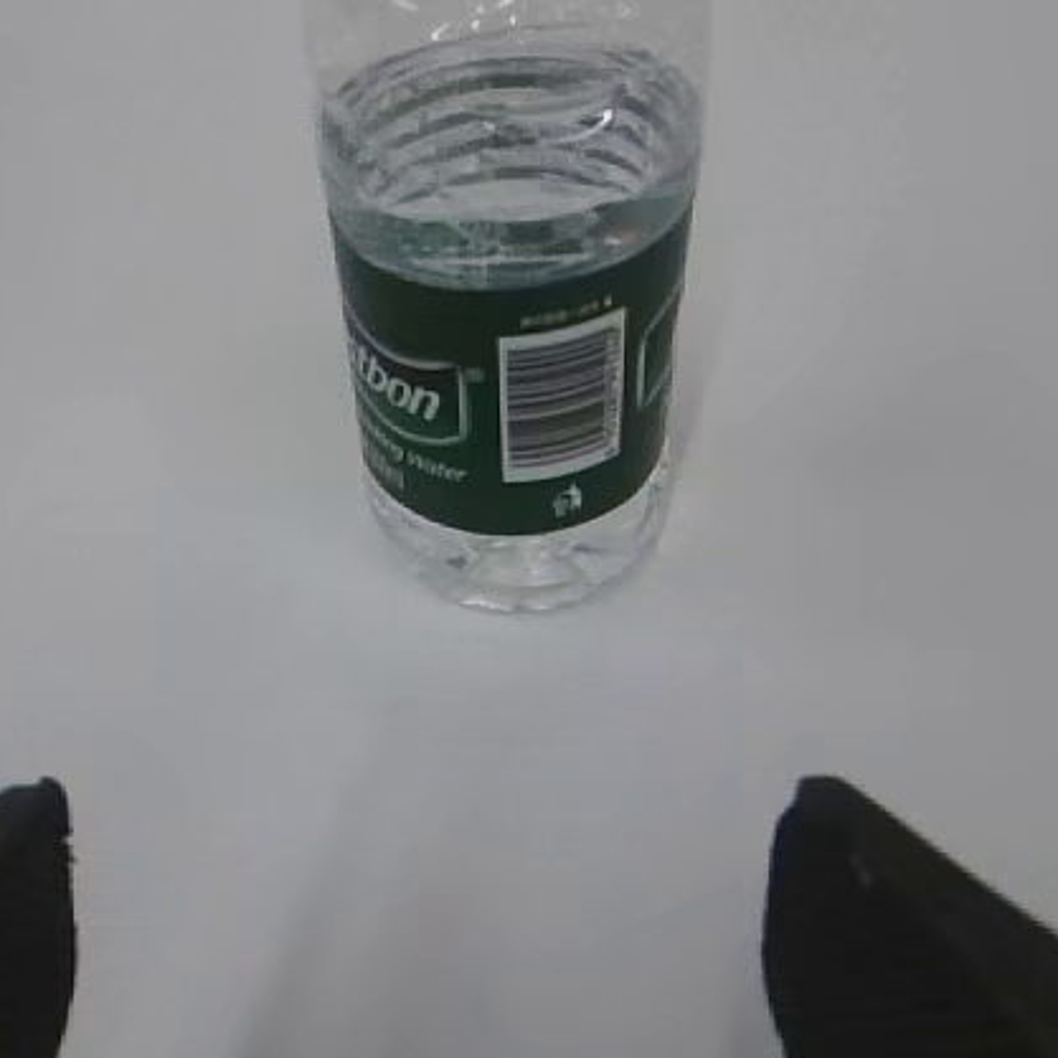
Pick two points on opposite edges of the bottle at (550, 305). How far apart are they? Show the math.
Physical size ≈ 5.6 cm
Edges: (341, 305), (681, 305)
Size in pixels = 681 - 341 = 340 px
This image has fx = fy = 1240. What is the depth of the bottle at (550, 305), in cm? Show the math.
Depth = focal length · physical size / size in pixels = 1240 · 5.6 / 340 = 20.4 cm
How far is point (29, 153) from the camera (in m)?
0.386
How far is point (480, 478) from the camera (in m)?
0.213
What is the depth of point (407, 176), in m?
0.180
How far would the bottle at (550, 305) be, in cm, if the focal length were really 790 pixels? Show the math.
Depth = focal length · physical size / size in pixels = 790 · 5.6 / 340 = 13.0 cm
